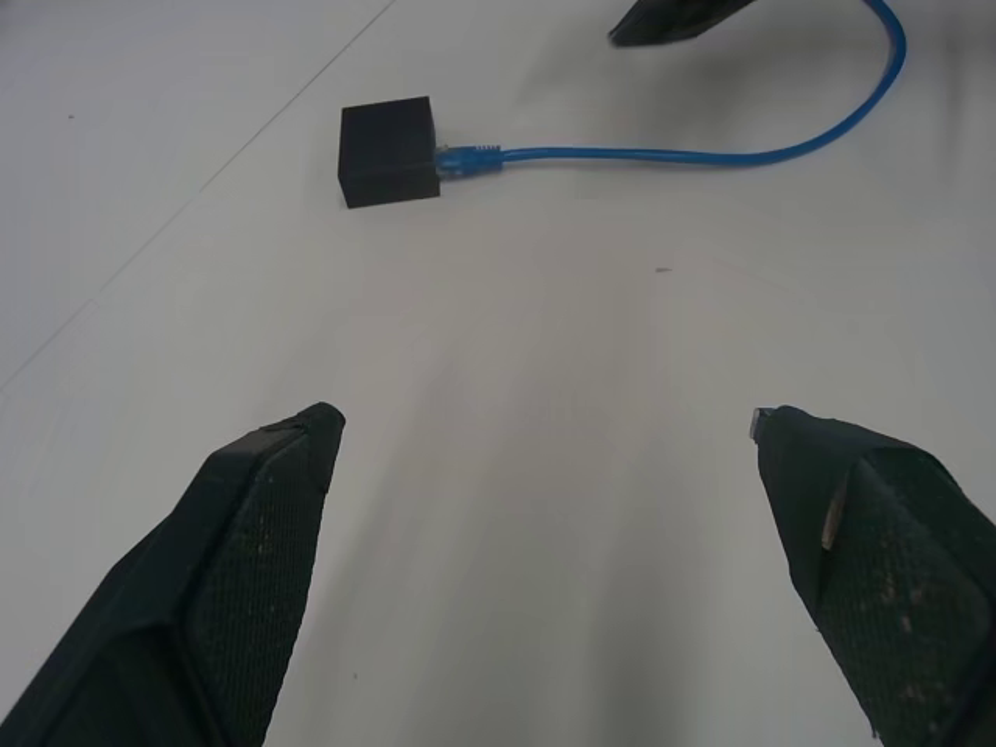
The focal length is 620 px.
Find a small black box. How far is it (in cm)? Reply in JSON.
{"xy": [389, 136], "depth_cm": 27.1}
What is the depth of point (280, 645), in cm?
7.6
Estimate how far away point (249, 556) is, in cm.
6.8
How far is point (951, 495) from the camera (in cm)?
6.5
